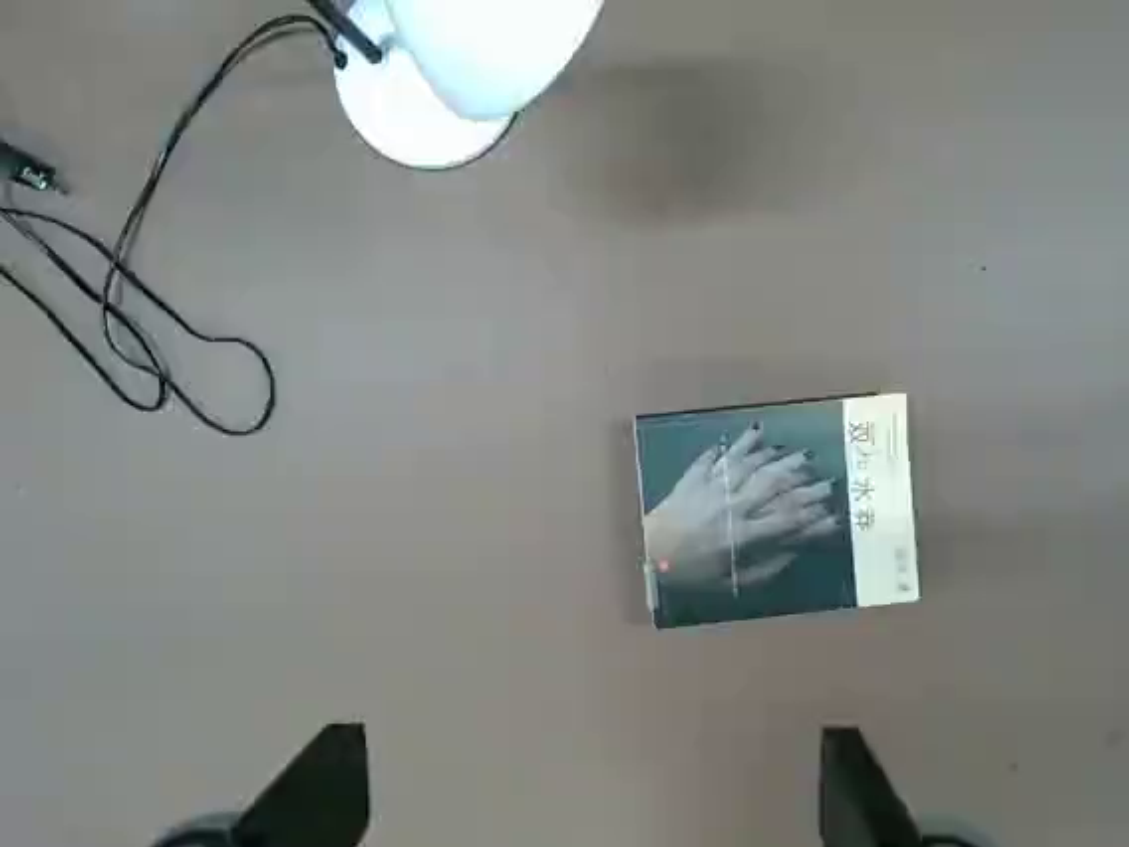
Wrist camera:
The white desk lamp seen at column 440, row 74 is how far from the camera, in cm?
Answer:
The white desk lamp seen at column 440, row 74 sits 32.7 centimeters from the camera.
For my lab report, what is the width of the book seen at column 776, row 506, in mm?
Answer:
The breadth of the book seen at column 776, row 506 is about 208 millimeters.
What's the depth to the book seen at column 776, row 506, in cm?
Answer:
From the viewpoint of this photo, the book seen at column 776, row 506 is 59.3 centimeters away.
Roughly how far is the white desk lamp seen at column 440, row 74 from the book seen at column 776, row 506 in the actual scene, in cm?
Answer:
The book seen at column 776, row 506 lies at a distance from the white desk lamp seen at column 440, row 74 of about 37.8 centimeters.
